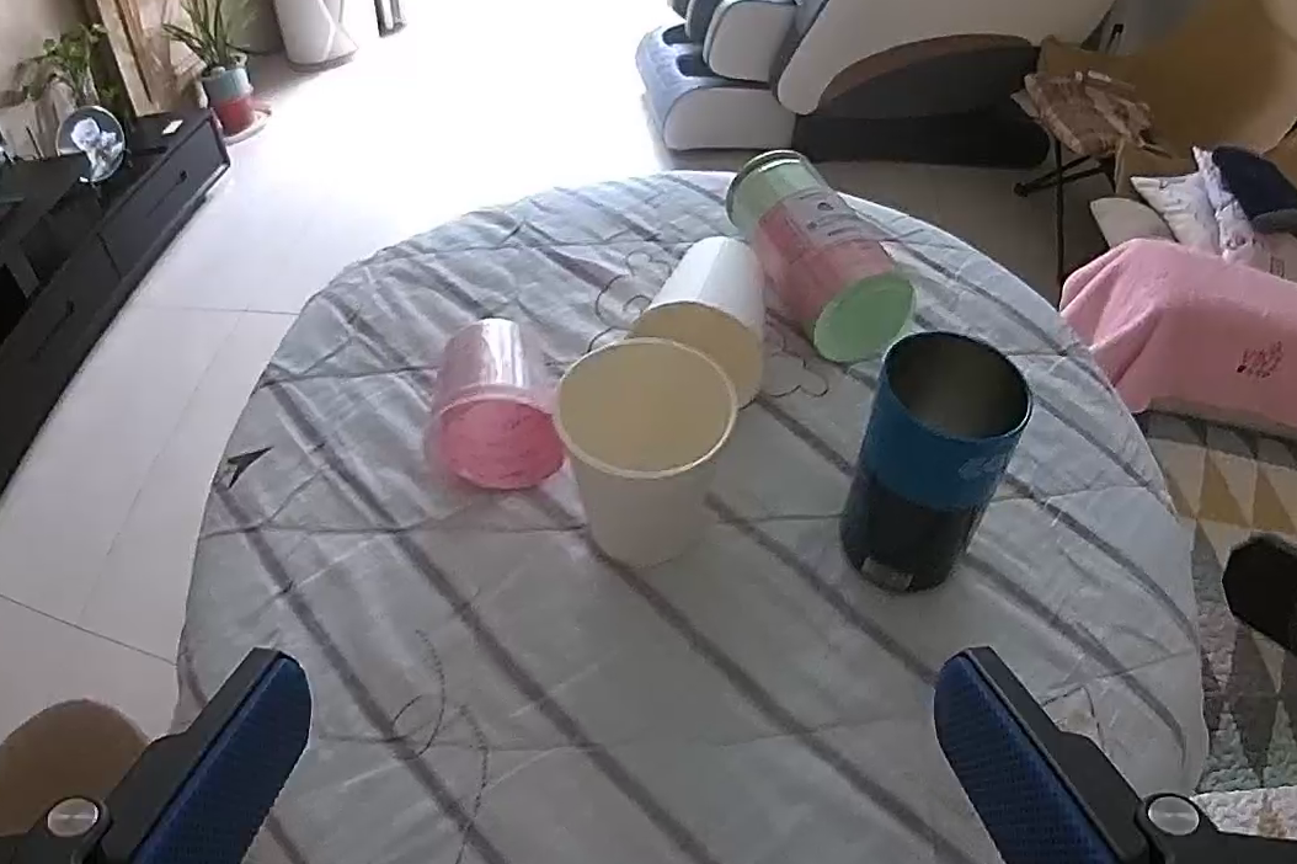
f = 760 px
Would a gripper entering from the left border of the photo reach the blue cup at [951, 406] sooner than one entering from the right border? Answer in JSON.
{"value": "no"}
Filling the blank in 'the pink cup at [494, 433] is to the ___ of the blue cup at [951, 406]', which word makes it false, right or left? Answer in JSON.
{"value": "right"}
